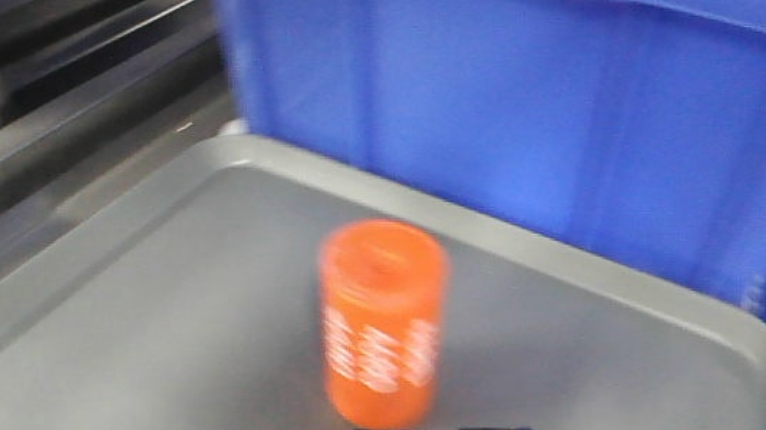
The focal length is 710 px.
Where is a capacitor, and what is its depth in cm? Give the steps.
Pixel: (383, 326)
Opposite edges: (322, 325), (441, 325)
Size in pixels = 441 − 322 = 119 px
Real size ≈ 4.5 cm
Distance = focal length × real size ÷ size in pixels = 710 × 4.5 ÷ 119 = 26.8 cm
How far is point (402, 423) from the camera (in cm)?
30.7
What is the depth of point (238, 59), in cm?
38.8
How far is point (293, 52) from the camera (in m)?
0.369
